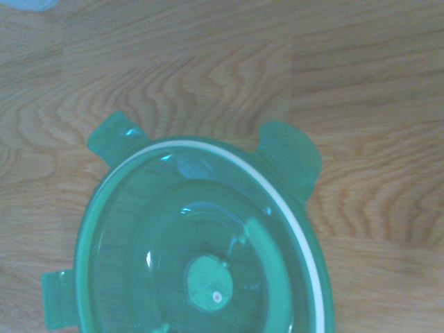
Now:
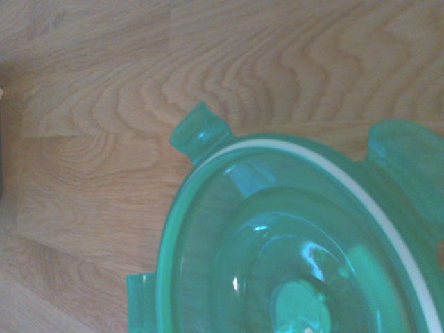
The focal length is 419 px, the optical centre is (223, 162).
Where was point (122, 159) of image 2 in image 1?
[23, 170]
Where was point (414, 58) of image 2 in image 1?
[224, 96]
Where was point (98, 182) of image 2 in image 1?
[2, 191]
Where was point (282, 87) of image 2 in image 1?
[146, 112]
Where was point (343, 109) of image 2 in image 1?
[184, 129]
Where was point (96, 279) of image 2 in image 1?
[1, 278]
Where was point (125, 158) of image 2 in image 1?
[26, 169]
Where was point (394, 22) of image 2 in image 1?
[212, 72]
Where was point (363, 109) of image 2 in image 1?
[197, 130]
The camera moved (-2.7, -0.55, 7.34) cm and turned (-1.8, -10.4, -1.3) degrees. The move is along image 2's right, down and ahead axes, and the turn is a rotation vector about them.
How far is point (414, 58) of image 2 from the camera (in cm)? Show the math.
In image 1: (224, 96)
Lens distortion: small
Corrected for the turn = (224, 96) rotated by (1.8, 10.4, 1.3) degrees = (303, 82)
Shift in x = 303 - 414 = -111 px
Pixels from centre = 303 - 223 = 80 px
Depth = (focal length * move right - pixels from centre * move ahead) / shift = (419 * (-2.7) - 80 * 7.34) / (-111) = (-1131.3 - 587.2) / (-111) = -1718.5 / (-111) = 15.5 cm
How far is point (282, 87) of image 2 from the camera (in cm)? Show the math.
In image 1: (146, 112)
Lens distortion: small
Corrected for the turn = (146, 112) rotated by (1.8, 10.4, 1.3) degrees = (224, 99)
Shift in x = 224 - 282 = -58 px
Pixels from centre = 224 - 223 = 1 px
Depth = (focal length * move right - pixels from centre * move ahead) / shift = (419 * (-2.7) - 1 * 7.34) / (-58) = (-1131.3 - 7.34) / (-58) = -1138.64 / (-58) = 19.6 cm
